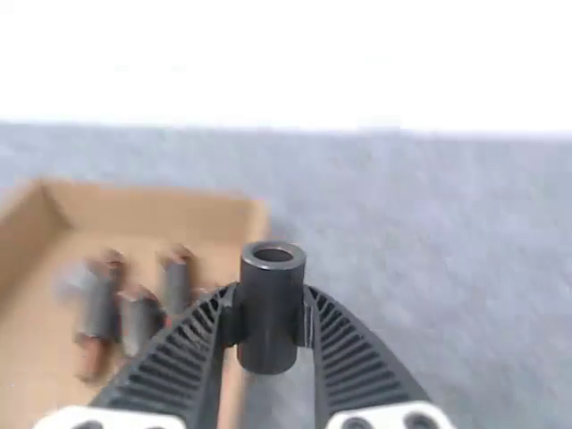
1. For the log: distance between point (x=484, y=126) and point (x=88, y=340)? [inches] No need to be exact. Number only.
18
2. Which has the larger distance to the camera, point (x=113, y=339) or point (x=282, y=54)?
point (x=282, y=54)
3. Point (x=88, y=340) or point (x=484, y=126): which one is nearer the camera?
point (x=88, y=340)
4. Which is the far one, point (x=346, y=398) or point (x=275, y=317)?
point (x=275, y=317)
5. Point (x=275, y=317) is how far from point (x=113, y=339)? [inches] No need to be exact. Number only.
8
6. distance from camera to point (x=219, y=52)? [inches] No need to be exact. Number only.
18
